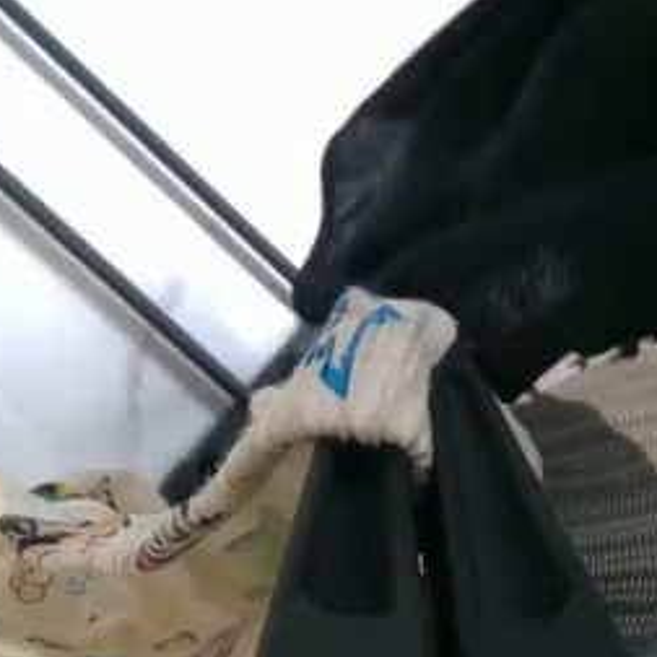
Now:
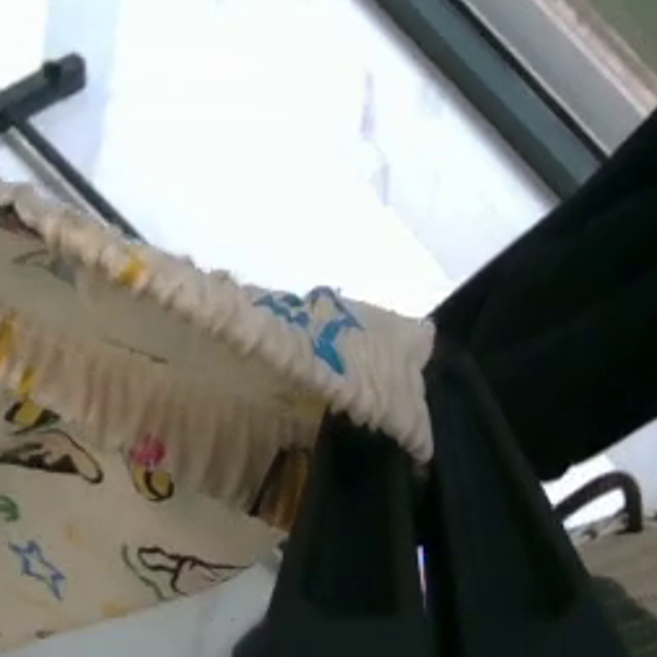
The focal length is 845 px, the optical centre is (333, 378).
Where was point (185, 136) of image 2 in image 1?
out of view
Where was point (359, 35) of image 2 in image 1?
out of view
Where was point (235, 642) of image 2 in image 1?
[161, 481]
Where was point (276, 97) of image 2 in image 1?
out of view
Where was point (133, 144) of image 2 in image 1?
out of view
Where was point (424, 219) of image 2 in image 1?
out of view
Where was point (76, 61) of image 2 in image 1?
out of view
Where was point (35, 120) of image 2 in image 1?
out of view
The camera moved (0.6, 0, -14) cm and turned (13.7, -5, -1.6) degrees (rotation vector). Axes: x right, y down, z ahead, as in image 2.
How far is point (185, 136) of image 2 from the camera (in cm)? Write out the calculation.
Same point in image 1: out of view, so can't triangulate
Depth ≈ 116.4 cm
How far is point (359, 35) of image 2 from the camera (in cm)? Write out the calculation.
Same point in image 1: out of view, so can't triangulate
Depth ≈ 134.8 cm
